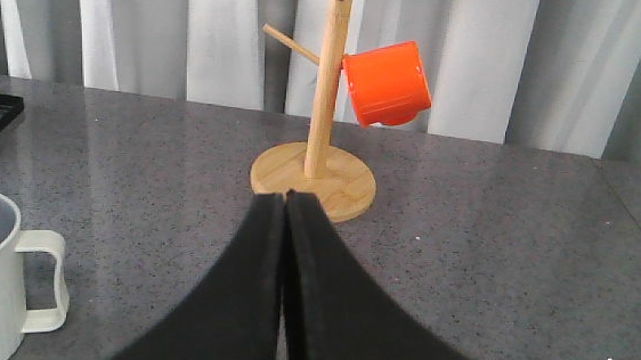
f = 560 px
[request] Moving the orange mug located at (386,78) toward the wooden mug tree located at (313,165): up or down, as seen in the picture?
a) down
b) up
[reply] a
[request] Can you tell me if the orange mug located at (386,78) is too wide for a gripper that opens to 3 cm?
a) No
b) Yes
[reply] b
